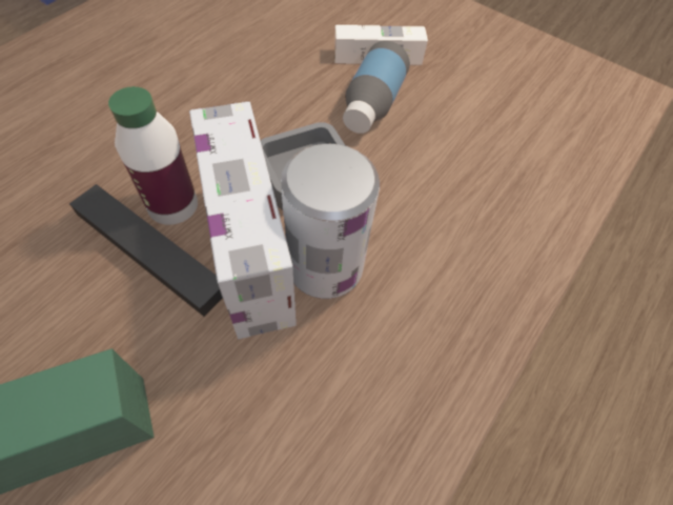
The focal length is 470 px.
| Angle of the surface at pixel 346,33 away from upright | 89° |
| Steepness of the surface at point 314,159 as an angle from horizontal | 0° |
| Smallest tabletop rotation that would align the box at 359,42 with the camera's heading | 83° |
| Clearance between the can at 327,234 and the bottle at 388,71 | 5 in |
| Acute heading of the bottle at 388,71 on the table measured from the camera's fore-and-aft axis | 17° |
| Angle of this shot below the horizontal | 59° |
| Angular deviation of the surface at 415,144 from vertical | 90° |
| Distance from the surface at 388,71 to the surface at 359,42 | 3 in |
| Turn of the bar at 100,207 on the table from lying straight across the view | 37° |
